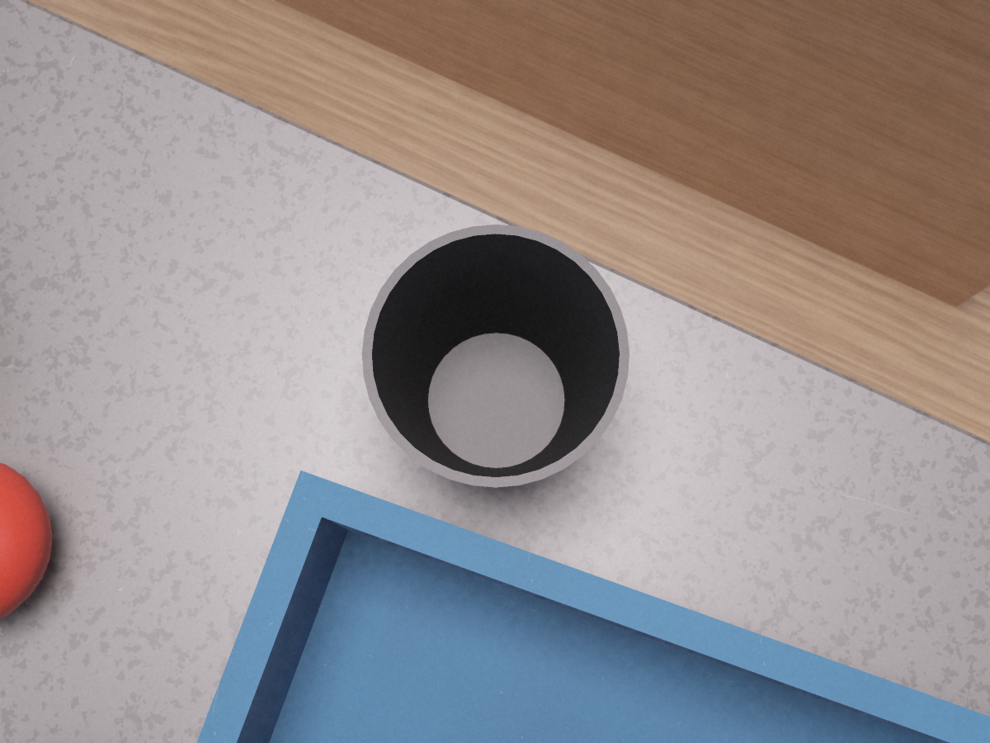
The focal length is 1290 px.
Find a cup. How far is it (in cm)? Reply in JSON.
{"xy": [495, 356], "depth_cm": 48.1}
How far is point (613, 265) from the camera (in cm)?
131.0
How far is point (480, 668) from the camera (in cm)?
46.2
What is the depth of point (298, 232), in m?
0.494
